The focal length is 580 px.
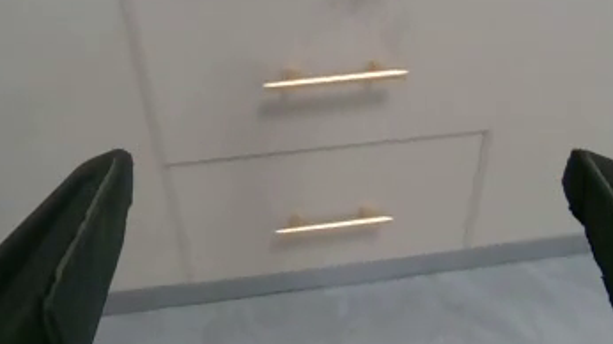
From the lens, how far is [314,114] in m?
0.68

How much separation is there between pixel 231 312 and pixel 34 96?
40.5cm

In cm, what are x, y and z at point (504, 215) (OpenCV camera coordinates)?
(29.5, 6.5, 86.4)

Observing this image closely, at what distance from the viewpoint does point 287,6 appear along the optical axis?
59.0 centimetres

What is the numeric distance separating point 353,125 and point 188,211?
0.783 ft

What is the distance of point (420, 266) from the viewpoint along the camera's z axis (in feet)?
2.93

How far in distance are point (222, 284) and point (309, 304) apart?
12.9 cm

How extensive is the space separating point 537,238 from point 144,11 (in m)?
0.69

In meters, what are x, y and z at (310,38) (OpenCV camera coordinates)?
(0.004, -0.142, 0.617)

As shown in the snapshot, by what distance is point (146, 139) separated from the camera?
0.66m

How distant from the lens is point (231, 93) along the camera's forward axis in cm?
64.2

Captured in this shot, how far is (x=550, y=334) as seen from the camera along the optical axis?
0.80 metres

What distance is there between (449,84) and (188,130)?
0.31m

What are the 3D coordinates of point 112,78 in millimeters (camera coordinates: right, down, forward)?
(-203, -97, 606)

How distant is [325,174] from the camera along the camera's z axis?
745 millimetres

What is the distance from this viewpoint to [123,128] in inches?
25.51

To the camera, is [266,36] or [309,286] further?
[309,286]

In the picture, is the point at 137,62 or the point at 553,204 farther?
the point at 553,204

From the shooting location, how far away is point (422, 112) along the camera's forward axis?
2.326 ft

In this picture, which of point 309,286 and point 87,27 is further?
point 309,286

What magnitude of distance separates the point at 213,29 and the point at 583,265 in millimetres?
664
